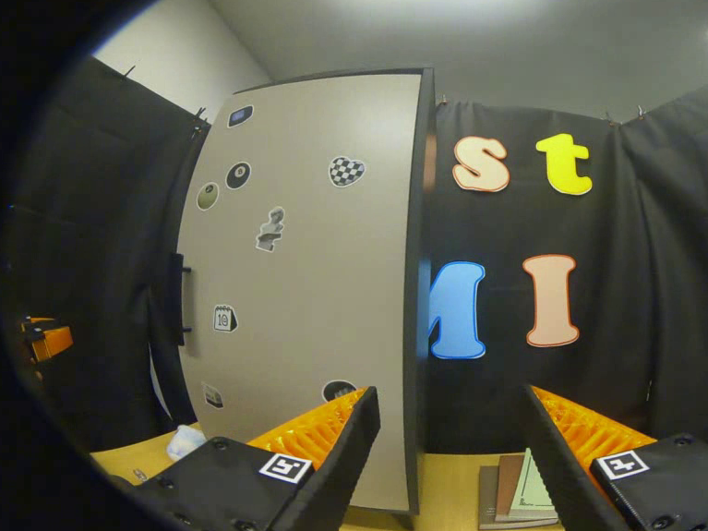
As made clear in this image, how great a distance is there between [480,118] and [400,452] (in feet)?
3.786

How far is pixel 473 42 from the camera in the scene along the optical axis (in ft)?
3.791

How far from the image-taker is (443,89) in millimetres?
1045

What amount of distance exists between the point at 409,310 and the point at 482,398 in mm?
617

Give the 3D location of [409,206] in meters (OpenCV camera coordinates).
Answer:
(0.068, -0.086, 0.365)

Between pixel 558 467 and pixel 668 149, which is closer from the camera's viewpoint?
pixel 558 467

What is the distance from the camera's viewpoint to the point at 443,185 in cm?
88.0

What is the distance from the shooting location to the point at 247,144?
0.409m

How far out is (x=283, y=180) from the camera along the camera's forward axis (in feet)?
1.286

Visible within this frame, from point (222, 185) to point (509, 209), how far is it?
31.09 inches

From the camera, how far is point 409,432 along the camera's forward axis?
33.5 cm

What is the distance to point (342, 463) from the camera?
0.267 ft

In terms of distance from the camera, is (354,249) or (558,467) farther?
(354,249)

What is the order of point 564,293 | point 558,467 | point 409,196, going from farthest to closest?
1. point 564,293
2. point 409,196
3. point 558,467

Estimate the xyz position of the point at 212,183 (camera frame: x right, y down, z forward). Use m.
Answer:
(-0.231, -0.138, 0.412)

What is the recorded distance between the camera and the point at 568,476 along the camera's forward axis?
48 millimetres

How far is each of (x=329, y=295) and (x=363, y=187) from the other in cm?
16.1

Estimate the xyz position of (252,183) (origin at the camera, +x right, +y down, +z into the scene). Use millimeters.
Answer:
(-154, -130, 399)

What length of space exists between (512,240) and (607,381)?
1.913 ft

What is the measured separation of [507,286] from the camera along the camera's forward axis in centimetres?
76.6

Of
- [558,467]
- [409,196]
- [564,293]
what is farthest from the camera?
[564,293]

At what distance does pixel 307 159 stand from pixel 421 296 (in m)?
0.267
